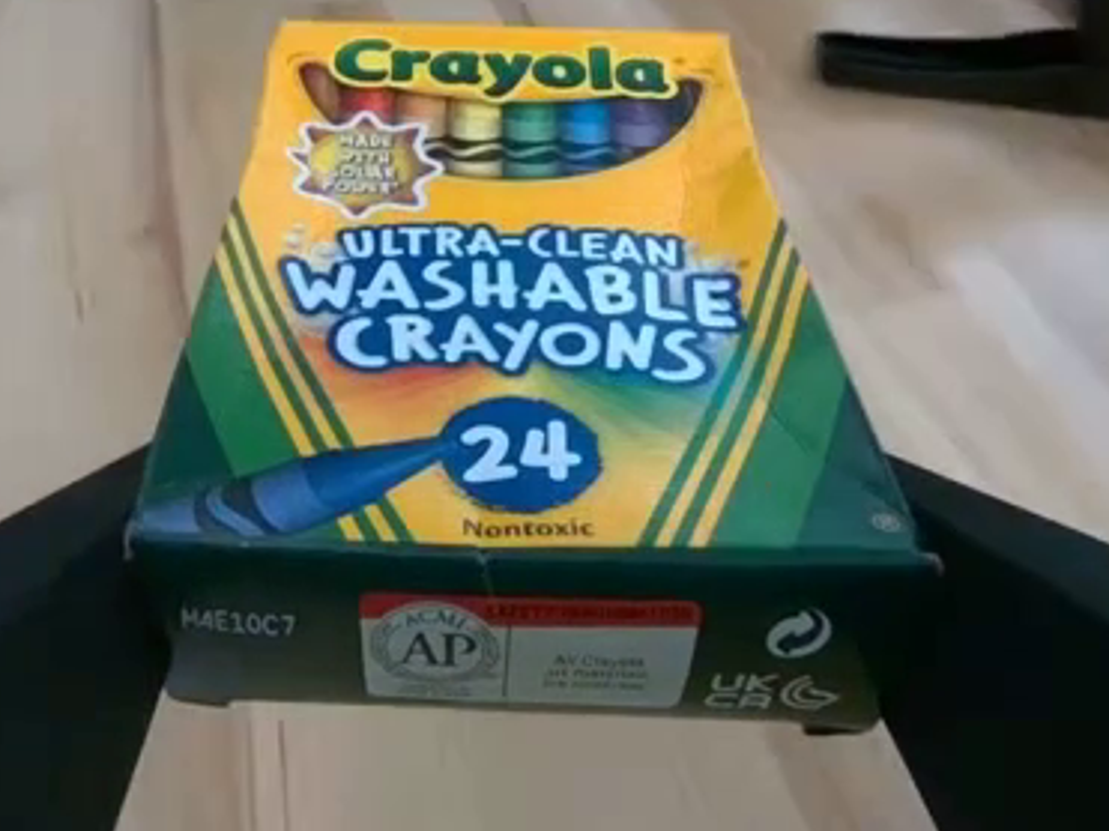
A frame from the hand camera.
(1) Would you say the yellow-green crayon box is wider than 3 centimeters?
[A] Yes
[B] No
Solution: A
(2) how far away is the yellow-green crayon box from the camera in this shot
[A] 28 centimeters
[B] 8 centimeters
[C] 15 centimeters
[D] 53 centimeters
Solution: B
